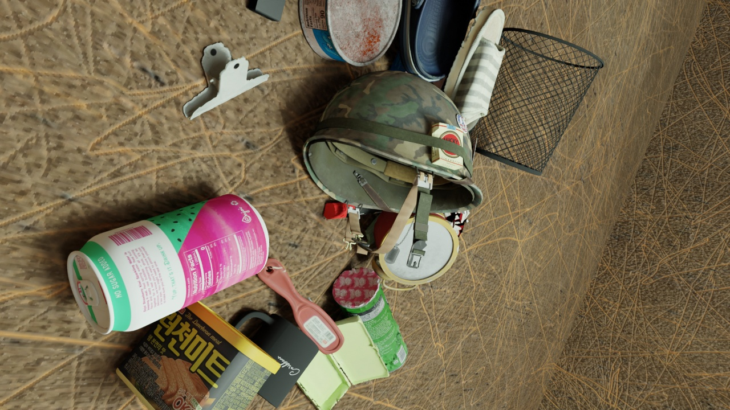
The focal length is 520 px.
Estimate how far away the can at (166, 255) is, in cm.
48.9
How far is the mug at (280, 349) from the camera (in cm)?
65.3
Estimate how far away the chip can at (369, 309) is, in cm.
83.9
